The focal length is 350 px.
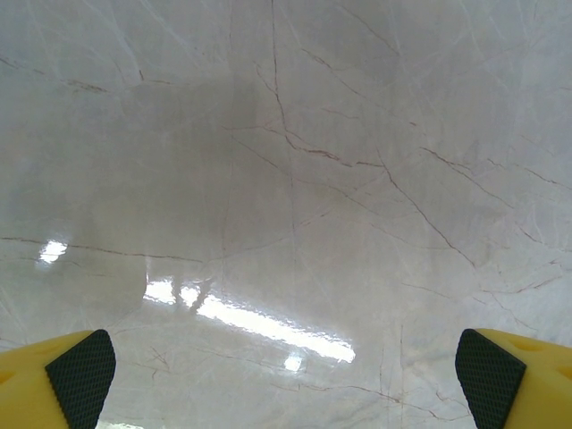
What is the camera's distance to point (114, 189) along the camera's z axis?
0.107 m

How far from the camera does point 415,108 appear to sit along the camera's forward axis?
119mm

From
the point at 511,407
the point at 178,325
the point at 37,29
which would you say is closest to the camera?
the point at 511,407

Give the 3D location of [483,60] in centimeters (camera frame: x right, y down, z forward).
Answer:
(6.9, -5.3, 11.9)

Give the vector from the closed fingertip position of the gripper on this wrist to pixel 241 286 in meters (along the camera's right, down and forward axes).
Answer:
(-0.015, -0.010, 0.031)

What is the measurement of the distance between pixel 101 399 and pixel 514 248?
0.509 feet

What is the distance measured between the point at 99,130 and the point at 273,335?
3.58 inches

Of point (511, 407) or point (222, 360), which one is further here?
point (222, 360)

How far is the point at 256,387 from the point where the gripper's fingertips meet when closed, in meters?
0.054

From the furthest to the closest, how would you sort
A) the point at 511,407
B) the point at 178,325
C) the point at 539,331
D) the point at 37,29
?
the point at 539,331
the point at 178,325
the point at 37,29
the point at 511,407

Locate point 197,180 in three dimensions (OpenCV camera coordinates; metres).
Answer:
(-0.026, -0.011, 0.111)

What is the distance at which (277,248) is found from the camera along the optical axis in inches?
4.82

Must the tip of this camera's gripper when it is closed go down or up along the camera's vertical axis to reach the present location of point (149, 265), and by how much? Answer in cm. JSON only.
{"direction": "up", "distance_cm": 1.9}

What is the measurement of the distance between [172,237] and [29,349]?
0.048m

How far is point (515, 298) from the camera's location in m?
0.150

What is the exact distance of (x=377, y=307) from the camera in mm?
137

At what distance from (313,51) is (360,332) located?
0.341 feet

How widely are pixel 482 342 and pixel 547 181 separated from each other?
3.56 inches

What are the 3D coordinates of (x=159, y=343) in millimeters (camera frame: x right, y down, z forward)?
(-43, 45, 123)

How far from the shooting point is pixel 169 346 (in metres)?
0.124

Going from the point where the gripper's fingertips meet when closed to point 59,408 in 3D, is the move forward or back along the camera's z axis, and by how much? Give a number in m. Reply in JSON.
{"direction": "back", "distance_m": 0.020}

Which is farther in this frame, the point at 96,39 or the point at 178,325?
the point at 178,325

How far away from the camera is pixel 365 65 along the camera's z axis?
4.42 inches

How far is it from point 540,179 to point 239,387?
142 millimetres

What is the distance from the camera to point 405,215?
129mm

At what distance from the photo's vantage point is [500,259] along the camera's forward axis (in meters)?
0.143

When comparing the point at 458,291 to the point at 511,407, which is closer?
the point at 511,407
